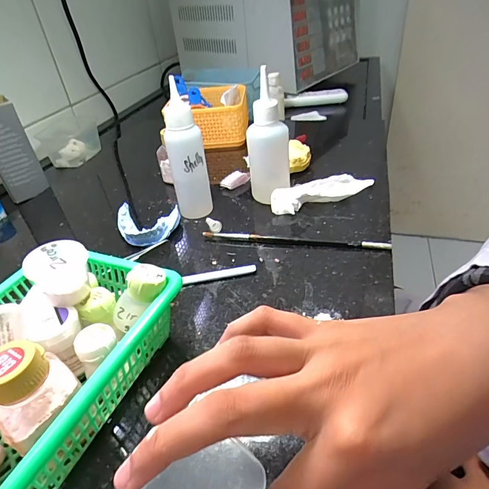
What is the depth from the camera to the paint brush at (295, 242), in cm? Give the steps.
Edges: (202, 234), (392, 248)
Real size across the line of sight ≈ 19.3 cm
Apparent size = √((392 − 202)² + (248 − 234)²) = 191 px
Focal length ≈ 350 px
Distance from the camera = focal length × real size ÷ apparent size = 350 × 19.3 ÷ 191 = 35.4 cm
